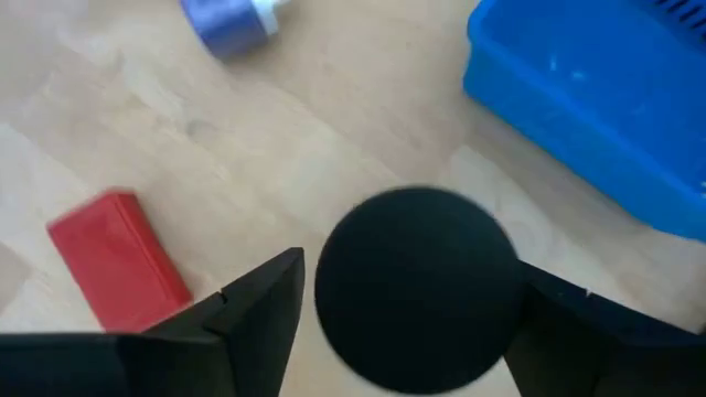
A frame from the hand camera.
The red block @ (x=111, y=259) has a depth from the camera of 15.6 centimeters.
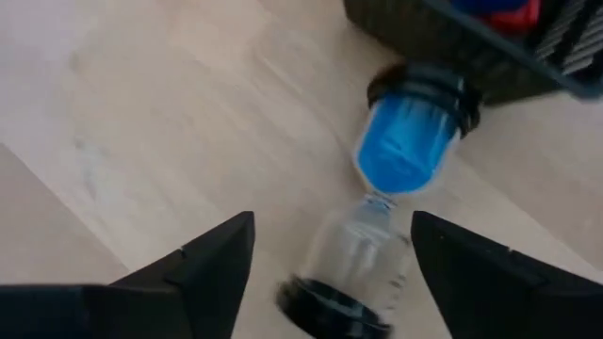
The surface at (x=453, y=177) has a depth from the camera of 14.6 centimeters.
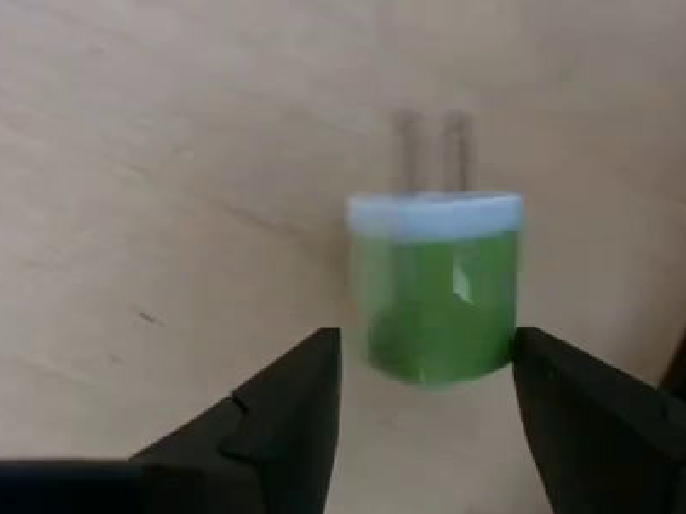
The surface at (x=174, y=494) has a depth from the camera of 3.9 centimeters.
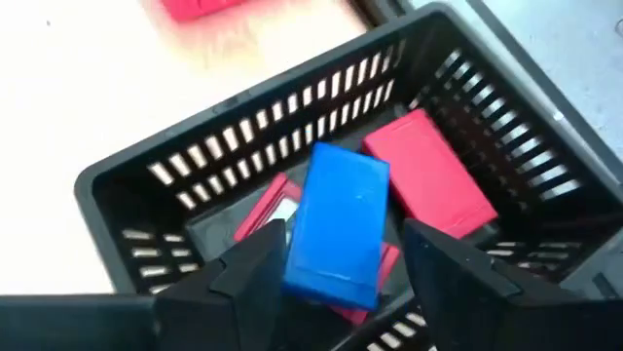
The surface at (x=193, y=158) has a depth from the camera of 10.9 centimeters.
